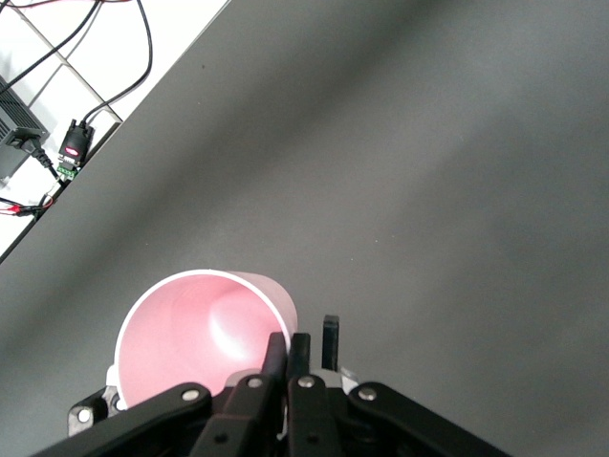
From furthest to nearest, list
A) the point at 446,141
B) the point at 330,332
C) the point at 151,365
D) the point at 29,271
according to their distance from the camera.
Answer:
the point at 29,271 → the point at 446,141 → the point at 330,332 → the point at 151,365

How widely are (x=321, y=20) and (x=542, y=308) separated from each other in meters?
0.48

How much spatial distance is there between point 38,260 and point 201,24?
0.45 m

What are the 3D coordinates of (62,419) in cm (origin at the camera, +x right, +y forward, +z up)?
(-41.2, 62.6, -32.5)

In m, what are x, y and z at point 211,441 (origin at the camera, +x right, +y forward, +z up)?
(-0.022, 0.085, -0.049)

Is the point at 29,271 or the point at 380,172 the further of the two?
the point at 29,271

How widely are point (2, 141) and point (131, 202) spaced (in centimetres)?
18.9

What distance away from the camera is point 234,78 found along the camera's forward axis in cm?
50.8

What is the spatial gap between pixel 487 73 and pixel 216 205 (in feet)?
1.31

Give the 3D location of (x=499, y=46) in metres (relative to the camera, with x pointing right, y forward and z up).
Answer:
(0.242, 0.453, 0.226)

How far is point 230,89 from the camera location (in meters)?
0.51

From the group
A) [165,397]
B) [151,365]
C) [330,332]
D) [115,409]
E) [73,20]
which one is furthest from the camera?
[73,20]

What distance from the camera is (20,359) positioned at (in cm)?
62.3

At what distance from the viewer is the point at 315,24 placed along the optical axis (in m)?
0.48

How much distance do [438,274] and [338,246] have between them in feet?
0.46

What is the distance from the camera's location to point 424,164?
487 mm

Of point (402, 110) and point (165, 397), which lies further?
point (402, 110)

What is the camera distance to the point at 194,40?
0.51m

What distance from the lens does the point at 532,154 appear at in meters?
0.47

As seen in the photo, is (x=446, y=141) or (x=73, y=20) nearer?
(x=446, y=141)

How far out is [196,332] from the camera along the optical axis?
19.9cm

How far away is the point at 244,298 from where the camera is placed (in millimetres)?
216

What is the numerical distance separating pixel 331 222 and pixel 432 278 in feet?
0.52
